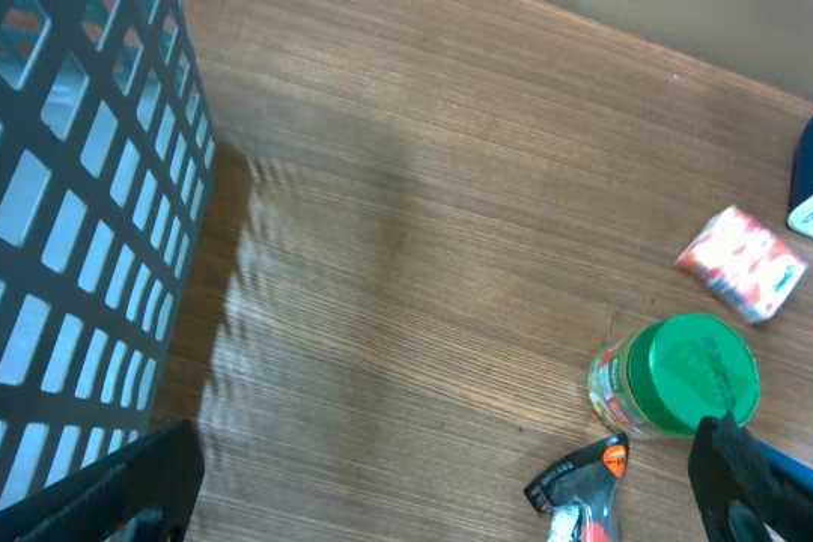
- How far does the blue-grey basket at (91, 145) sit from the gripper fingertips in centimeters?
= 16.5
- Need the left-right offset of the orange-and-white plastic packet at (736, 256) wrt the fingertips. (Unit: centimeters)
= right: 21.6
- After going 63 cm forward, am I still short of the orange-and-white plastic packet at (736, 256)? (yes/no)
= No.
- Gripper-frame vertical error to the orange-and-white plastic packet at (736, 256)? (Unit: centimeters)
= down: 7.7
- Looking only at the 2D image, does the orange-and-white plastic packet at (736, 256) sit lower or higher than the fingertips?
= Higher.
